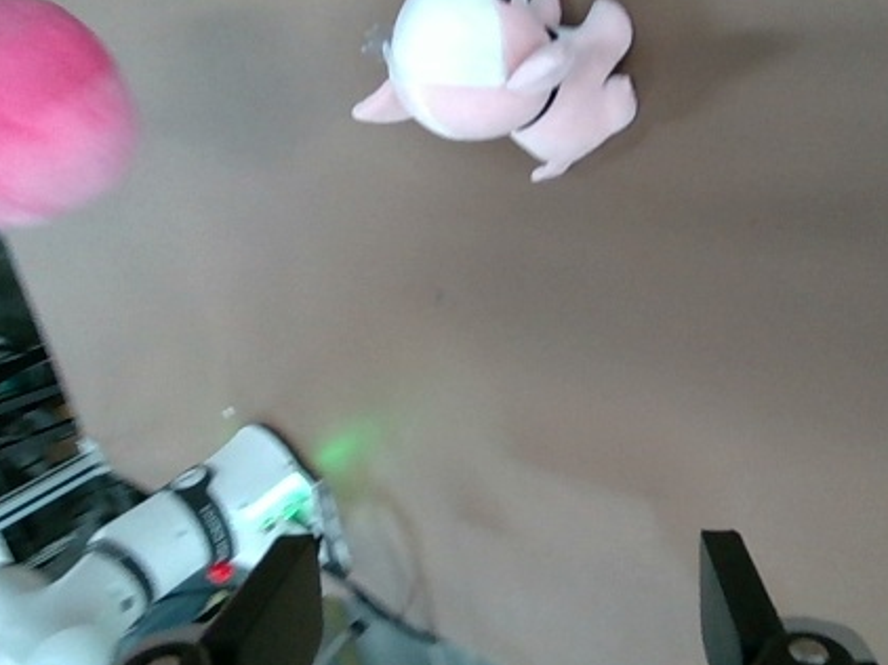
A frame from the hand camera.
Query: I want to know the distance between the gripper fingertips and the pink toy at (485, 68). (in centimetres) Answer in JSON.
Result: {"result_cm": 36.5}
